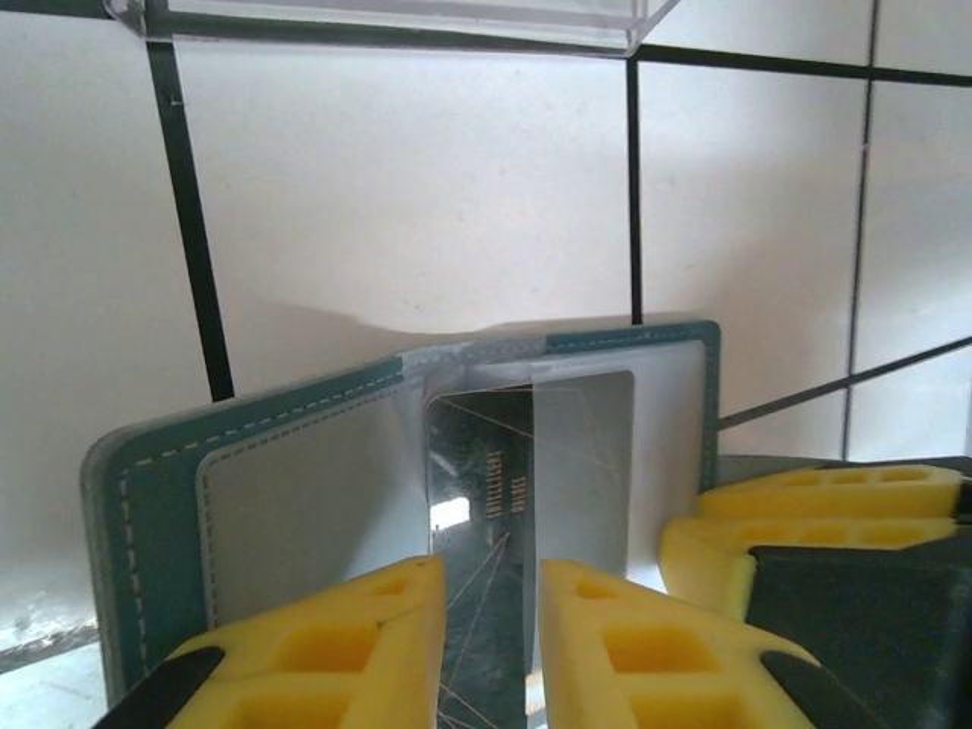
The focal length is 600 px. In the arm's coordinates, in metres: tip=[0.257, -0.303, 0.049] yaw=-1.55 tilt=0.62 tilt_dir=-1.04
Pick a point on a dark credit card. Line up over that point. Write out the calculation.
Dark credit card: at (486, 471)
Spot straight below the gripper: (412, 519)
Error right in the picture ≈ 0.017 m
Error up in the picture ≈ 0.007 m
Picture right, in the arm's axes = (cos(yaw), sin(yaw)) = (cos(-1.55), sin(-1.55)) = (0.021, -1.000)
Picture up, in the arm's axes = (-sin(yaw), cos(yaw)) = (1.000, 0.021)
Move = error right × picture right + error up × picture up = 0.017 × (0.021, -1.000) + 0.007 × (1.000, 0.021) = (0.007, -0.017) m
Goal = tip + move = (0.257, -0.303) + (0.007, -0.017) = (0.264, -0.320) m
Distance to move = √(0.007² + (-0.017)²) = 0.018 m
Already lined up (within 0.02 m)? 0.018 < 0.02, so yes
